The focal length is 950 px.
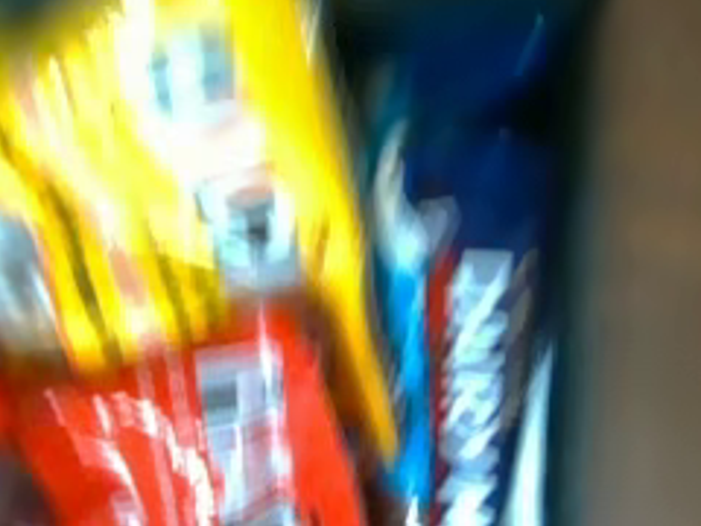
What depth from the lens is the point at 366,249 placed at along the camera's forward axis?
20.6cm

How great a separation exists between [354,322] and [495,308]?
0.102 ft

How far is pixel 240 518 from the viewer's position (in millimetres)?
214

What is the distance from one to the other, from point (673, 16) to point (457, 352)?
0.117 m

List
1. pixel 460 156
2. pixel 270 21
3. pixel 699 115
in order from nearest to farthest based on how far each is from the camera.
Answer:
pixel 270 21 < pixel 460 156 < pixel 699 115

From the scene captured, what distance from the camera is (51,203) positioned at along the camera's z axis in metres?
0.200

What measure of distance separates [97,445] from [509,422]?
0.308 feet

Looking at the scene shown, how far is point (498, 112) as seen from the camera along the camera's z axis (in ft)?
0.673

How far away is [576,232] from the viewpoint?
0.265m

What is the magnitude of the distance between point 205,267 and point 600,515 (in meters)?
0.144

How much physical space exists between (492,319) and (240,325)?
0.056 m

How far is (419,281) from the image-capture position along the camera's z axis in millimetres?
209

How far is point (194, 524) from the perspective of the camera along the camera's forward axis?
0.701 ft

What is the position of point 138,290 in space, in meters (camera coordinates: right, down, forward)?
(-0.046, 0.006, 0.206)

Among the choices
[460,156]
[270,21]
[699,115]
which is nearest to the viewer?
[270,21]

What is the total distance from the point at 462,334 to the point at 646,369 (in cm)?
8.4

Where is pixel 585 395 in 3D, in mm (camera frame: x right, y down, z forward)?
(67, 38, 270)

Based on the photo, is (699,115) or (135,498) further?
(699,115)

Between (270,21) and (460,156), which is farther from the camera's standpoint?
(460,156)

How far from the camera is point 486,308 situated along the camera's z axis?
0.690 feet

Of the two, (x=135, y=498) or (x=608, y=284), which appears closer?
(x=135, y=498)

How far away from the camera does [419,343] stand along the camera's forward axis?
0.694ft

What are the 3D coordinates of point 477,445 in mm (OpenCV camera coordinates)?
(29, 42, 215)
